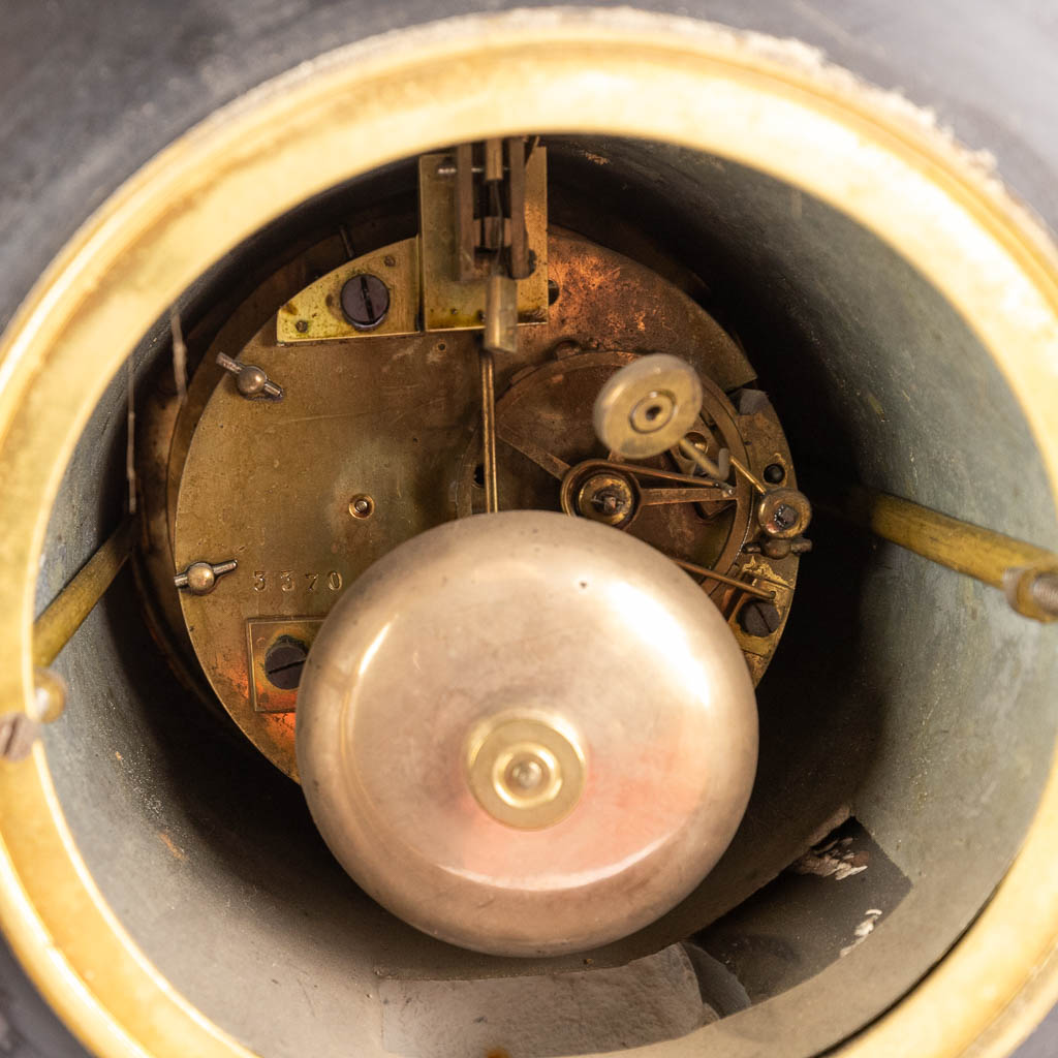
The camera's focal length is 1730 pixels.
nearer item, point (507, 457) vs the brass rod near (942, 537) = the brass rod near (942, 537)
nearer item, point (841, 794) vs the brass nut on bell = the brass nut on bell
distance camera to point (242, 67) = 18.7 centimeters
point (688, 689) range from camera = 21.3 centimeters
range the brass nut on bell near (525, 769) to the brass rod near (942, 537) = 6.7 centimeters
